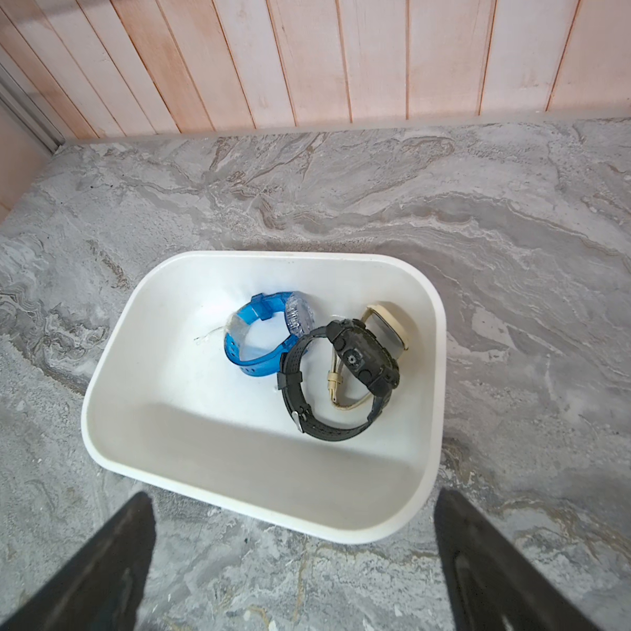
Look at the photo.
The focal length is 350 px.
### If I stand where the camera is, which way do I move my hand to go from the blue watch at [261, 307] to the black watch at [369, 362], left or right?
Right

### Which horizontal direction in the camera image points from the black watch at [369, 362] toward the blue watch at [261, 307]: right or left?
Left

